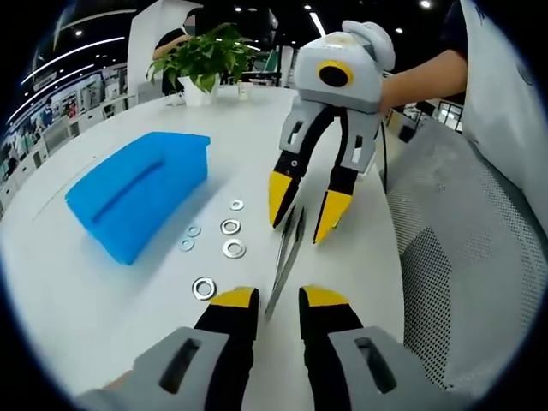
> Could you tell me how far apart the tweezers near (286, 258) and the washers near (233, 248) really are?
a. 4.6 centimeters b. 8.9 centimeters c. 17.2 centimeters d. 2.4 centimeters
a. 4.6 centimeters
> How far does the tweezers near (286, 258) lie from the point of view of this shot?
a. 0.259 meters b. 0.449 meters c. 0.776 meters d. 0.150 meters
d. 0.150 meters
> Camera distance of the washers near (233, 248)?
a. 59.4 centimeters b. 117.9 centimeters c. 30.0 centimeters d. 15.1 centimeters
d. 15.1 centimeters
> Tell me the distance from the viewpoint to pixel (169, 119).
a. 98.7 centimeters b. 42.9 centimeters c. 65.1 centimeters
b. 42.9 centimeters
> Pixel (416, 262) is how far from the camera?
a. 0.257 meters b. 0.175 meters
b. 0.175 meters
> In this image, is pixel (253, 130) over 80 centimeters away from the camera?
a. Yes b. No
b. No
